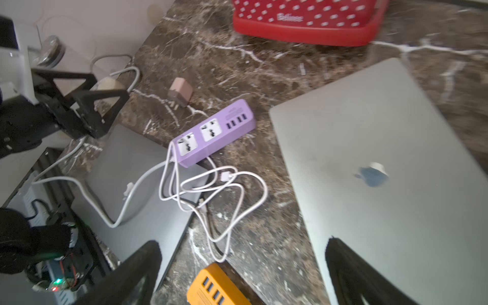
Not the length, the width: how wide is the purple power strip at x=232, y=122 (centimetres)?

roughly 5.7 centimetres

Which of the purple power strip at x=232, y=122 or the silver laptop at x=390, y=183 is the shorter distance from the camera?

the silver laptop

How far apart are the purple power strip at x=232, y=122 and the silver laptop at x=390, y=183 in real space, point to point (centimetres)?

roughly 24.3 centimetres

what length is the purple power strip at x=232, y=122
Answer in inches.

roughly 6.0 inches

